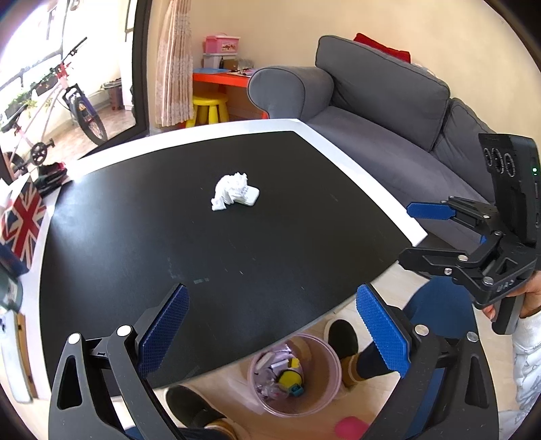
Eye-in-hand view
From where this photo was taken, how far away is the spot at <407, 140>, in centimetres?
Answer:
88.1 cm
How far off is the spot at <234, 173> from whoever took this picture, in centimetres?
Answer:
37.6 cm
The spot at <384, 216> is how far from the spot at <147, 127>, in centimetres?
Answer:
161.2 cm
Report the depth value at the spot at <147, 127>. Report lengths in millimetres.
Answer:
1209 mm
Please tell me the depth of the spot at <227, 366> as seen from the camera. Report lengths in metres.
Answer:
0.179 m
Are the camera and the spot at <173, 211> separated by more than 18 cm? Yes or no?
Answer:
yes
